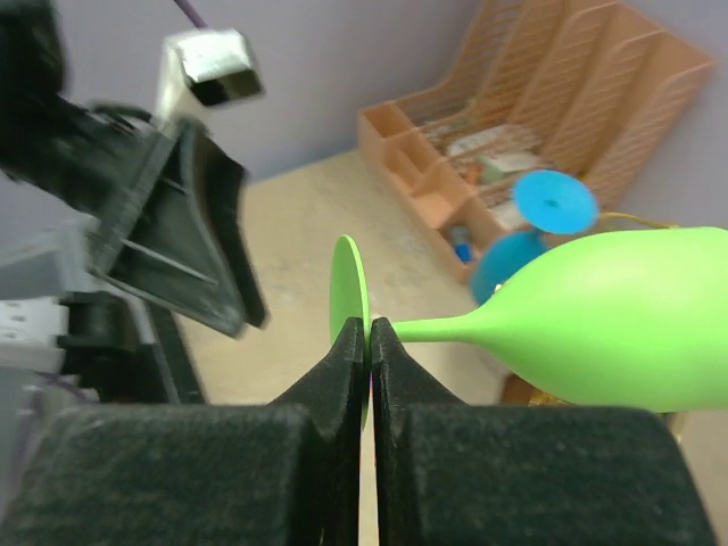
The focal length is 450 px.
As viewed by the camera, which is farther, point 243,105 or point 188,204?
point 243,105

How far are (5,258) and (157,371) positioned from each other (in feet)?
1.070

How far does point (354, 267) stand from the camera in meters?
0.160

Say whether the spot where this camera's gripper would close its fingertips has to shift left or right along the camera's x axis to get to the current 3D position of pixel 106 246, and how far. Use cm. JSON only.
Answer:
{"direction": "left", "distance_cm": 14.0}

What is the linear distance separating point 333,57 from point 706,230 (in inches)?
25.60

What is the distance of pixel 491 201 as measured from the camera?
693mm

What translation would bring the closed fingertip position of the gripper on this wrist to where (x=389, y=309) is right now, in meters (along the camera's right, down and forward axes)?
(0.027, 0.028, 0.492)

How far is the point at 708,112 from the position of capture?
22.64 inches

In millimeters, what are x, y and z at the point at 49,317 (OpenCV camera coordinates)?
(-320, 39, 439)

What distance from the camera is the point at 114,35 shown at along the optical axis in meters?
0.531

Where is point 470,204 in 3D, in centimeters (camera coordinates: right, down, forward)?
(14.5, -11.0, 65.6)

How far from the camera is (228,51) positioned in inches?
10.46

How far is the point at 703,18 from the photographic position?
540 mm

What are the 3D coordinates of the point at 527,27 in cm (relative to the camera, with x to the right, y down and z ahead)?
(24.0, -38.8, 68.2)

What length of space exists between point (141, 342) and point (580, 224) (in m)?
0.550

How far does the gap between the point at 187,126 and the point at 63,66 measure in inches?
3.04

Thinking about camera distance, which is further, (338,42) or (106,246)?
(338,42)

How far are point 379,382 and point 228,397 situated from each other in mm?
522

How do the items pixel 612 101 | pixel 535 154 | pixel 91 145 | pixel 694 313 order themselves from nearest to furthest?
1. pixel 694 313
2. pixel 91 145
3. pixel 612 101
4. pixel 535 154

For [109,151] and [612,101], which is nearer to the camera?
[109,151]

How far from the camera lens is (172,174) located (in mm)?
248

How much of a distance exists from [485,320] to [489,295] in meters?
0.337

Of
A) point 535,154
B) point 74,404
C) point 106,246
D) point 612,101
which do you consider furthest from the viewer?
point 535,154

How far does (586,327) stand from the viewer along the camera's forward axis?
163mm

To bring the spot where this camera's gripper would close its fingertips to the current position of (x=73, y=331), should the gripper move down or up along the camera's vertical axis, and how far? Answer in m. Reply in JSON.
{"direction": "down", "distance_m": 0.037}

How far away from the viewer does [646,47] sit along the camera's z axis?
587mm

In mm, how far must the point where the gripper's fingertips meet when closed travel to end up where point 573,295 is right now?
80
